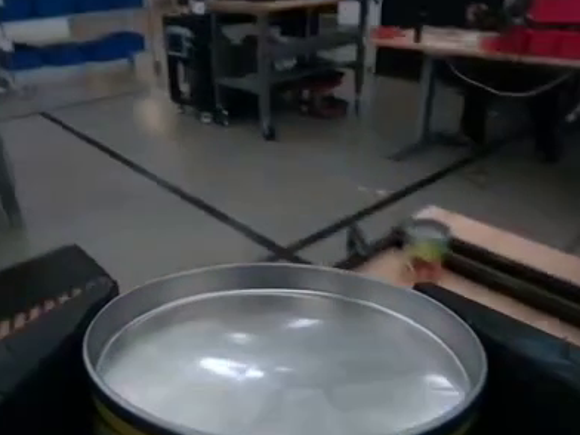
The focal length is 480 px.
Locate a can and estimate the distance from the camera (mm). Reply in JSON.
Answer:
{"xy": [283, 369], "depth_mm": 91}

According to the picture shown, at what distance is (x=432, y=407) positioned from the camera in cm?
8.3

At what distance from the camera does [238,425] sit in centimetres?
7.7

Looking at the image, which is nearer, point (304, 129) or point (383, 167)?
point (383, 167)

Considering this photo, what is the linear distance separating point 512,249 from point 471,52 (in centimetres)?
254.6

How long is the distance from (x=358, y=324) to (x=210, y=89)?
4.630m

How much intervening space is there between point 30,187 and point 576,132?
171.31 inches

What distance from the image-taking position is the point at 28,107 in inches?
196.07

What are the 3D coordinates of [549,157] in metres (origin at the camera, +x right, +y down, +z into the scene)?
(1.826, -0.424, 3.637)

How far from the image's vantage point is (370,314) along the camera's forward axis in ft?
0.348

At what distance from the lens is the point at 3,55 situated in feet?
16.528

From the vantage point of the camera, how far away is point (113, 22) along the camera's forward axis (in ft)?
19.451

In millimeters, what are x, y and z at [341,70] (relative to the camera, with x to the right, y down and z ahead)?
(478, -1424, 4749)

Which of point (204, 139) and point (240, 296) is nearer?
point (240, 296)

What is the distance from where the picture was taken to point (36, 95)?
5309 millimetres

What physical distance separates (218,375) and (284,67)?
4.543 metres

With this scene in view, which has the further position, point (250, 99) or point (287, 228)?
point (250, 99)

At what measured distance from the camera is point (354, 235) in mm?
854
